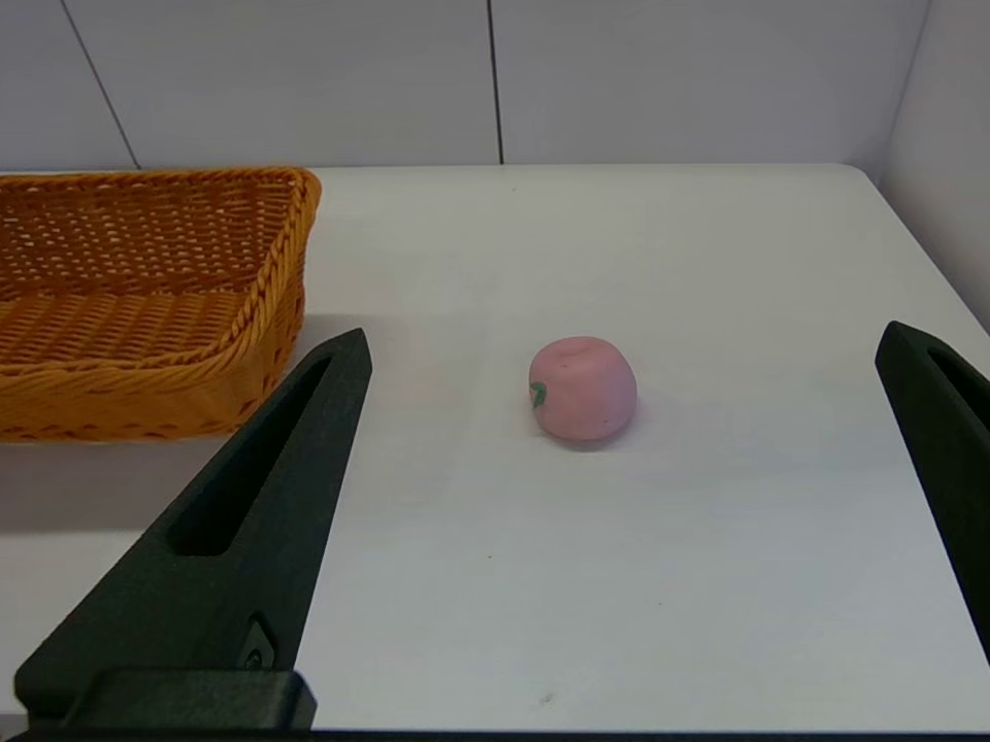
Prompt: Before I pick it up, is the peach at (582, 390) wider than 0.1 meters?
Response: nope

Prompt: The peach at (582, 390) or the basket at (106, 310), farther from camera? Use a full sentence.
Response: Of the peach at (582, 390) and the basket at (106, 310), the one sitting further away is the basket.

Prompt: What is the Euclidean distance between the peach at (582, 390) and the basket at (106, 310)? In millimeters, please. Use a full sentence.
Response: As the crow flies, the peach at (582, 390) to the basket at (106, 310) is 368 millimeters.

